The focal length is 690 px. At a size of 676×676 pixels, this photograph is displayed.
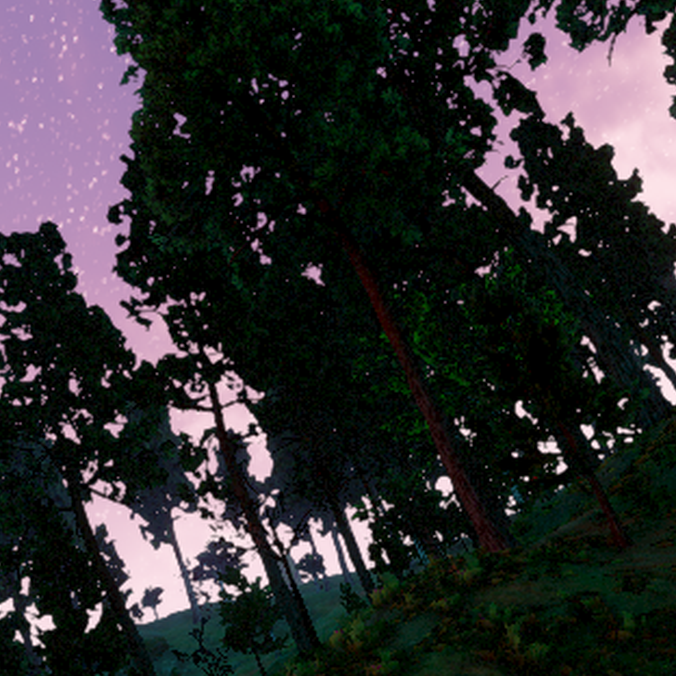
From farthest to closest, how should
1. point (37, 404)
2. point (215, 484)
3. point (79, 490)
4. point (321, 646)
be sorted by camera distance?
point (37, 404) > point (79, 490) > point (215, 484) > point (321, 646)

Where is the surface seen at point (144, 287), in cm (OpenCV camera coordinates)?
(-1061, -260, 3779)

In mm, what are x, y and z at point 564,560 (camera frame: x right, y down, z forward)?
(3996, 3977, 12111)

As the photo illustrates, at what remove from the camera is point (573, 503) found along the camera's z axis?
22.9 meters

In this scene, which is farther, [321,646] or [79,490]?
[79,490]

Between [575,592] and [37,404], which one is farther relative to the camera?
[37,404]

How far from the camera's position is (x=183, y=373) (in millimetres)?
37751

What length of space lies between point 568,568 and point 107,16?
22.4 metres

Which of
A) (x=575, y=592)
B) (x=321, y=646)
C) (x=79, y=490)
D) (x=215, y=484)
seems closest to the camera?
(x=575, y=592)

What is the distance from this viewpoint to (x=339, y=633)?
13.3 m

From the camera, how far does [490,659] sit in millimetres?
8106

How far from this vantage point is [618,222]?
5403 centimetres

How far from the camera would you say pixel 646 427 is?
24293 mm

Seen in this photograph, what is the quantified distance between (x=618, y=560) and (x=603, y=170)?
46335 mm

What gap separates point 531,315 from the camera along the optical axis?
14.5m

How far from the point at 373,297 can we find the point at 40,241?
3410 centimetres

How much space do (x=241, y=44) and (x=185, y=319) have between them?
20.0 metres

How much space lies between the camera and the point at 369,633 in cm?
1056

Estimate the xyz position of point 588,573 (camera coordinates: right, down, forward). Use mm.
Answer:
(4079, 3884, 11173)

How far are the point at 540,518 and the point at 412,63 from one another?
23.5 meters

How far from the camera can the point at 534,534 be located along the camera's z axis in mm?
22576

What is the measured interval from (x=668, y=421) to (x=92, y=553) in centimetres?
2728
